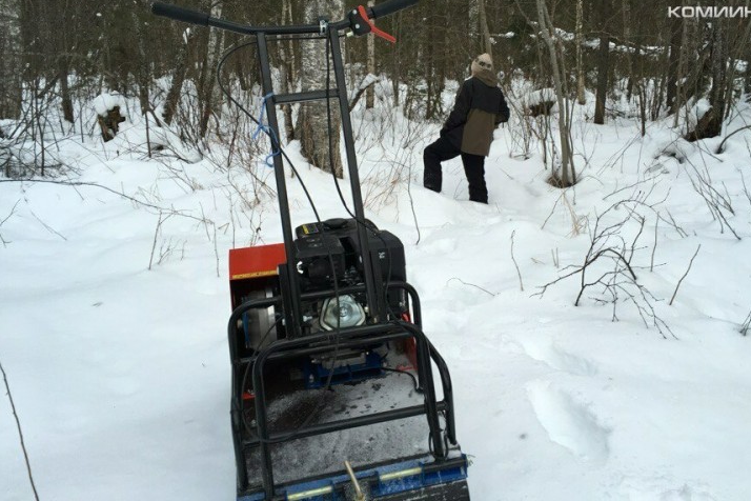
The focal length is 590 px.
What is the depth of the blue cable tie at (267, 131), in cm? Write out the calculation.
Edges: (264, 95), (270, 168)
Physical size ≈ 24.3 cm
Size in pixels = √((270 - 264)² + (168 - 95)²) = 73 px
Distance from the camera = focal length × physical size / size in pixels = 590 × 24.3 / 73 = 196.4 cm
